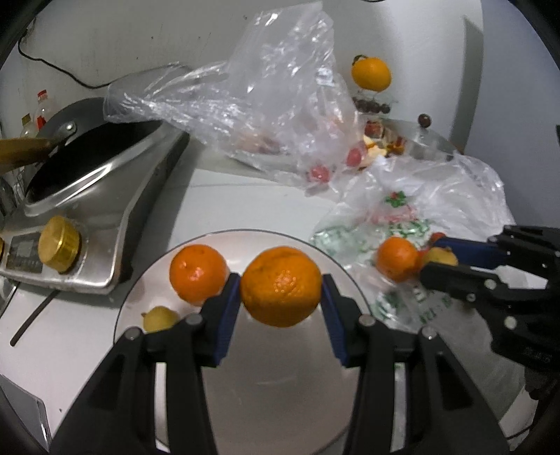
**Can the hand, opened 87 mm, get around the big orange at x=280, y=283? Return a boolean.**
True

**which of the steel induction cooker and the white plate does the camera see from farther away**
The steel induction cooker.

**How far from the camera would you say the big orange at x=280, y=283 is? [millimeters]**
Around 96 mm.

